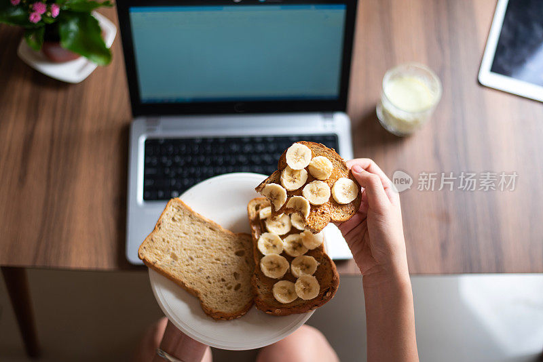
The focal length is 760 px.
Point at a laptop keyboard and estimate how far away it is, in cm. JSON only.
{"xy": [212, 160], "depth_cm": 106.3}
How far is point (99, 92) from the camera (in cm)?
111.9
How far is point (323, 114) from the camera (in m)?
1.093
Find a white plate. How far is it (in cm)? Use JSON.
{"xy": [188, 307], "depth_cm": 94.4}
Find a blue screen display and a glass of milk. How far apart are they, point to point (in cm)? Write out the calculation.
Blue screen display: at (237, 53), depth ~ 104.0 cm
Glass of milk: at (408, 98), depth ~ 107.8 cm
Difference across the image ~ 24.7 cm
Depth difference = 107.8 - 104.0 = 3.8 cm
Total distance = sqrt(difference across the image**2 + depth difference**2) = sqrt(24.7**2 + 3.8**2) = 25.0 cm
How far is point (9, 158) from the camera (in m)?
1.065
